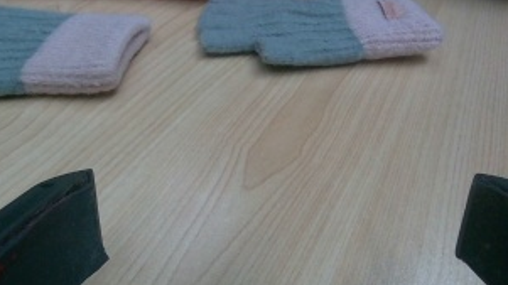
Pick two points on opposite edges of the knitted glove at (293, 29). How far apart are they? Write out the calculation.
Real size ≈ 15.8 cm
Edges: (199, 28), (441, 31)
Size in pixels = √((441 − 199)² + (31 − 28)²) = 242 px
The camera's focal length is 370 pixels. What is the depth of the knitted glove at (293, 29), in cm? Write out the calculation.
Distance = focal length × real size / size in pixels = 370 × 15.8 / 242 = 24.2 cm
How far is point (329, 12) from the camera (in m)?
0.256
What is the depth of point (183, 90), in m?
0.214
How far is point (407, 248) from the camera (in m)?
0.142
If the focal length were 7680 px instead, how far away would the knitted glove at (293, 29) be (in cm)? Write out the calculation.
Distance = focal length × real size / size in pixels = 7680 × 15.8 / 242 = 501.4 cm
